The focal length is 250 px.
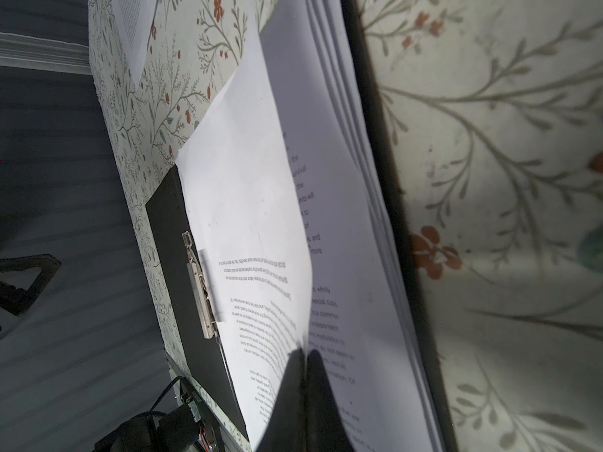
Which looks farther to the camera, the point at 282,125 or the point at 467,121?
the point at 282,125

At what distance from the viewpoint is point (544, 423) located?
76 millimetres

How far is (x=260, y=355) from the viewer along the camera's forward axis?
205 millimetres

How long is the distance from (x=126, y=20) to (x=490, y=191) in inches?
16.46

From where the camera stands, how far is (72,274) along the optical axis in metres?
0.624

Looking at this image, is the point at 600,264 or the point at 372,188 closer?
the point at 600,264

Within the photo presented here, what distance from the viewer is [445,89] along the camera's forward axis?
75 mm

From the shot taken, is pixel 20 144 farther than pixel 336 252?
Yes

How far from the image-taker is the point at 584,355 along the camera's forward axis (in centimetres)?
6.5

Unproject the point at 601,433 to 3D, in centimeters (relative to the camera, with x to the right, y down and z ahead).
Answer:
(7.9, 5.1, 6.6)

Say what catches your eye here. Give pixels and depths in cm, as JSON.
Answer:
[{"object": "top sheet", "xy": [247, 203], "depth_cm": 16.8}]

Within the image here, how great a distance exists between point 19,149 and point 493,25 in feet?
2.829

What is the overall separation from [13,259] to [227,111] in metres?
0.242

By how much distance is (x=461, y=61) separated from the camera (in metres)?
0.071

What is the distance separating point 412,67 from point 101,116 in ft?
2.778

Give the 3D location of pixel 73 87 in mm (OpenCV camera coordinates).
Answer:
(-572, -326, 643)

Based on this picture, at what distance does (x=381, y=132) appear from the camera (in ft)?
0.306

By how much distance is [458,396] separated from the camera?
0.094 metres
